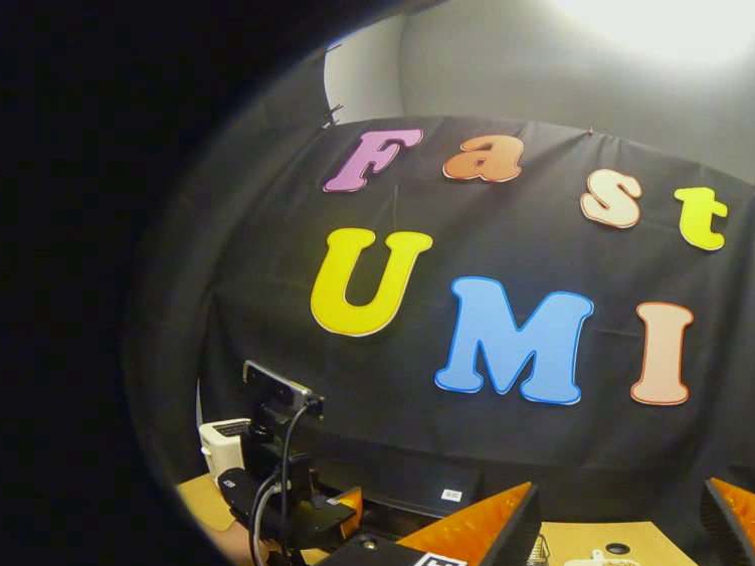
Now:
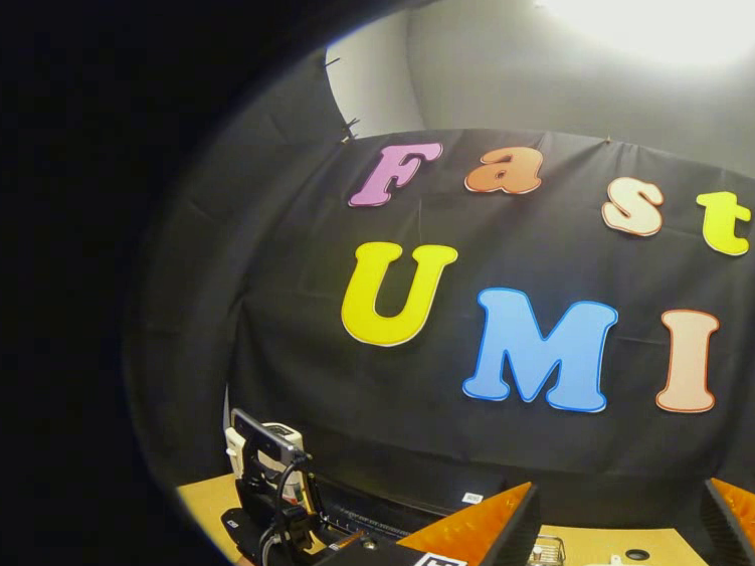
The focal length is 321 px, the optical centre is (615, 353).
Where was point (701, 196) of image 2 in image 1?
[679, 191]
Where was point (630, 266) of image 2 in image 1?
[607, 258]
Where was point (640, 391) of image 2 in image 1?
[615, 383]
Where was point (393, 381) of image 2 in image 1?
[363, 372]
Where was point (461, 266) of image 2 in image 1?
[436, 254]
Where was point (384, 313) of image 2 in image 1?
[355, 301]
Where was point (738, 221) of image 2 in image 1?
[715, 217]
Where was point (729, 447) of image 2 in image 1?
[703, 440]
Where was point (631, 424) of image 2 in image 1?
[606, 417]
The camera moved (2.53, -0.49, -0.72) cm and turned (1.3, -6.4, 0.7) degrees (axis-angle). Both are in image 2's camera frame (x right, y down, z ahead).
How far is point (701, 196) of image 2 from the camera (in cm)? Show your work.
In image 1: (679, 191)
Lens distortion: too large to triangulate
Estimated depth: about 92.8 cm
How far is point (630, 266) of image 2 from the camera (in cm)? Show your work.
In image 1: (607, 258)
Lens distortion: too large to triangulate
Estimated depth: about 81.5 cm
